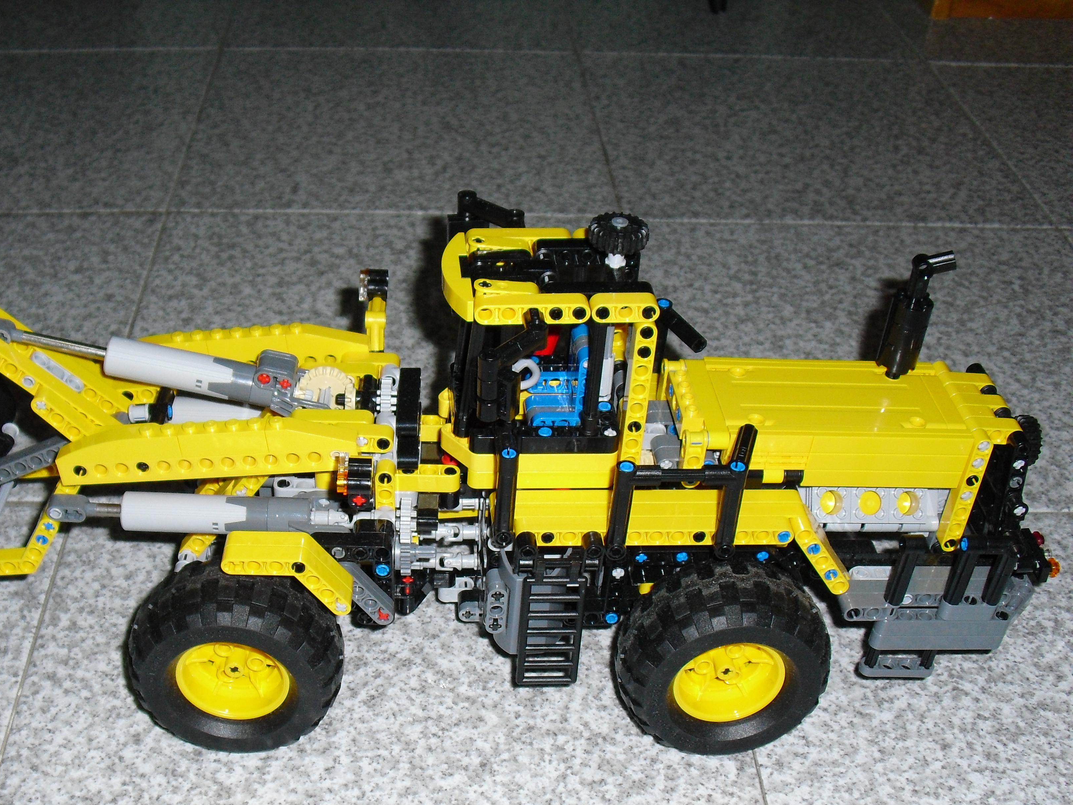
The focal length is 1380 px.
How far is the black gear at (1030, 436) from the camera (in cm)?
53.6
